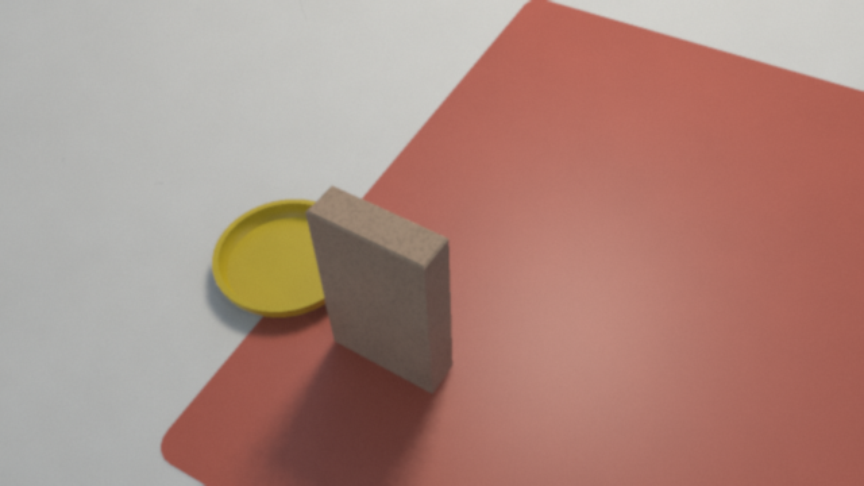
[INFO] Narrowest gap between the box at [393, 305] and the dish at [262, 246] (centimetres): 1.0
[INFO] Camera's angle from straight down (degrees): 40
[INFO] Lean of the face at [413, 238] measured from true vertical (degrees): 90
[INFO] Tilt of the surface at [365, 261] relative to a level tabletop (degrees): 90
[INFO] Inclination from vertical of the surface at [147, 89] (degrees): 90
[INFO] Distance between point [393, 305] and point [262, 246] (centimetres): 10.6
